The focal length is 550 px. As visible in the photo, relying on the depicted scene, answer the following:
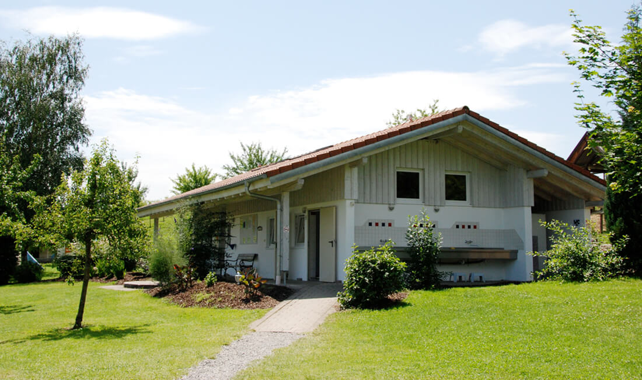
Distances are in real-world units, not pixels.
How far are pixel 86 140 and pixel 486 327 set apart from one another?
2730 cm

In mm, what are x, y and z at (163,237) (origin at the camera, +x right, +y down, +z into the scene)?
(-4520, 1345, 15711)

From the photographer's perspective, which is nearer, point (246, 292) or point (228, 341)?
point (228, 341)

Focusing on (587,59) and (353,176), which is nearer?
(587,59)

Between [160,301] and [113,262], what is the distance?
9.85 feet

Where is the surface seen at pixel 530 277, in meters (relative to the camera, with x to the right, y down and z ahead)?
(5.85, 2.46, 15.34)

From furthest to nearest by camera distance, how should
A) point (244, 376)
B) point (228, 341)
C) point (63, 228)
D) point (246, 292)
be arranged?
point (246, 292) > point (63, 228) > point (228, 341) > point (244, 376)

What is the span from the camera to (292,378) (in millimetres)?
6410

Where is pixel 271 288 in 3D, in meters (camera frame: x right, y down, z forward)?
(-1.19, 2.34, 13.05)

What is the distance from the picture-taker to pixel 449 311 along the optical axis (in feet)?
30.7

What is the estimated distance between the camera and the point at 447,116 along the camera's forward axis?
14234 millimetres

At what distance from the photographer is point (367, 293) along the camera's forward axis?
1038 cm

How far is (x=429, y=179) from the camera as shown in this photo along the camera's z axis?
15.5 meters

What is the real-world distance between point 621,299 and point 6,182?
605 inches

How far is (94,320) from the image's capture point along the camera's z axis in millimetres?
11656

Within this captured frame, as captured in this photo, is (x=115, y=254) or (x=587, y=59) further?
(x=115, y=254)

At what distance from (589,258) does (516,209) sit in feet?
13.0

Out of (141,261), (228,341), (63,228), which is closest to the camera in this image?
(228,341)

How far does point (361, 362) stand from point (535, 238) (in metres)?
11.9

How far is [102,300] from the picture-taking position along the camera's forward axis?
587 inches

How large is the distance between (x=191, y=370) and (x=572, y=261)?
8760mm

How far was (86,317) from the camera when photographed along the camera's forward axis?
1214 cm

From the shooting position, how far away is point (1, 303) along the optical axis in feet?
51.6
